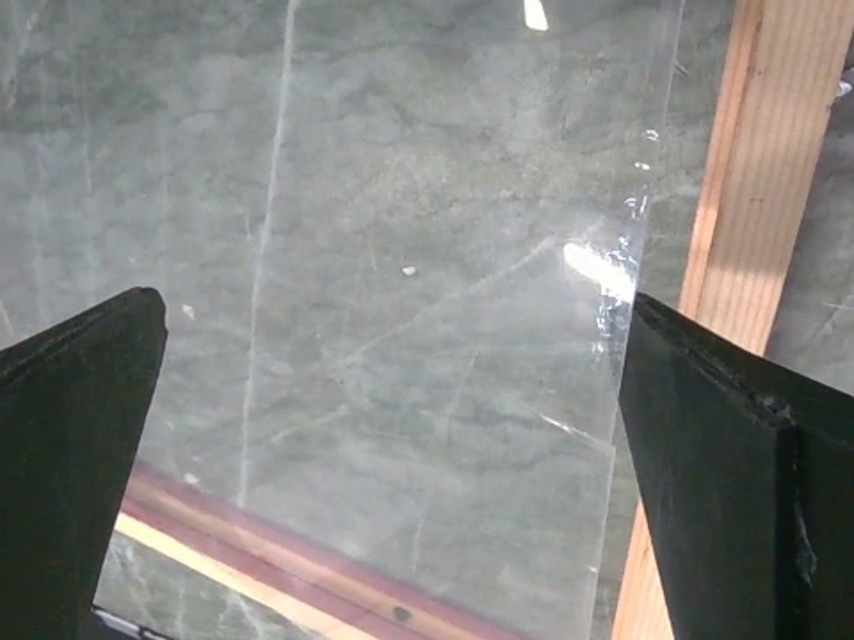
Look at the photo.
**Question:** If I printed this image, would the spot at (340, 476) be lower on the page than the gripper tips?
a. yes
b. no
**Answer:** a.

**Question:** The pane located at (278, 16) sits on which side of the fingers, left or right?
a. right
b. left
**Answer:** b.

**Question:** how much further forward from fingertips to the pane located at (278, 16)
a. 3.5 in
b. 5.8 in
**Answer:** a.

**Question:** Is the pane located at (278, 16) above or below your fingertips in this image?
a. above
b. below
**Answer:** a.

